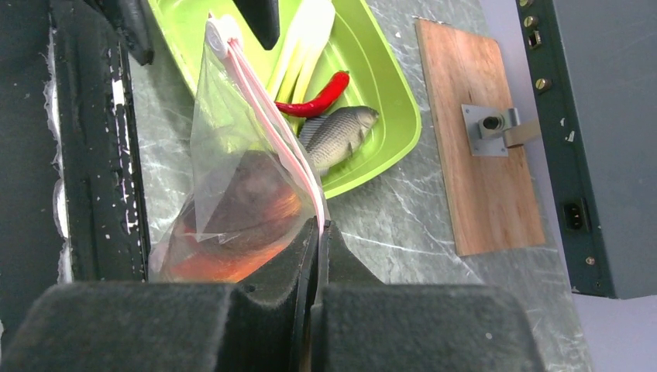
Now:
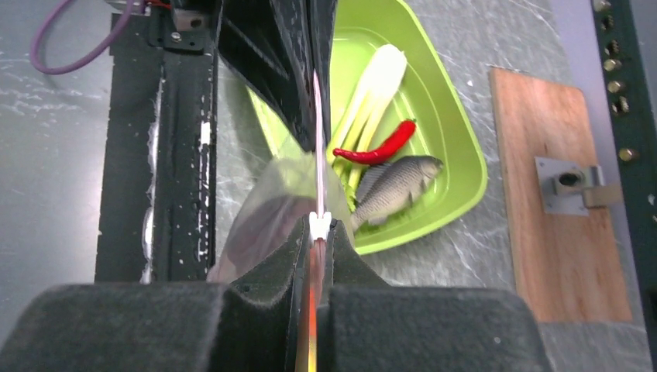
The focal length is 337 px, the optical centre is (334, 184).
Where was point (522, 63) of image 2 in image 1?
[444, 16]
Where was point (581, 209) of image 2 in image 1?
[502, 150]
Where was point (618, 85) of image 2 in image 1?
[532, 19]
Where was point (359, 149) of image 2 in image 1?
[294, 101]
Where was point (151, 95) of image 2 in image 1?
[40, 49]
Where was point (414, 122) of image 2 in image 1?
[347, 73]
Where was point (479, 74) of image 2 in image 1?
[406, 26]
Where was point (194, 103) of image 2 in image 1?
[98, 58]
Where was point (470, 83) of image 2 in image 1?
[398, 34]
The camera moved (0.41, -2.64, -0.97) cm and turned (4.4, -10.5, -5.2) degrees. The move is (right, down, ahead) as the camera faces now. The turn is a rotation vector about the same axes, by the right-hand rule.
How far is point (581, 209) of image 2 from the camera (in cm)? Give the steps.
Same point in image 1: (502, 150)
Lens distortion: small
Corrected for the turn = (502, 150) rotated by (-4.4, 10.5, 5.2) degrees = (589, 194)
Parallax in y = 194 - 209 = -15 px
Pixels from centre = 194 - 184 = 10 px
Depth = (focal length * move down - pixels from centre * move ahead) / parallax = (337 * (-2.64) - 10 * (-0.97)) / (-15) = (-889.68 - (-9.7)) / (-15) = -879.98 / (-15) = 58.7 cm
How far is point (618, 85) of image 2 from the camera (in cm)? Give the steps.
Same point in image 1: (532, 19)
Lens distortion: small
Corrected for the turn = (532, 19) rotated by (-4.4, 10.5, 5.2) degrees = (632, 53)
Parallax in y = 53 - 85 = -32 px
Pixels from centre = 53 - 184 = -131 px
Depth = (focal length * move down - pixels from centre * move ahead) / parallax = (337 * (-2.64) - (-131) * (-0.97)) / (-32) = (-889.68 - 127.07) / (-32) = -1016.75 / (-32) = 31.8 cm
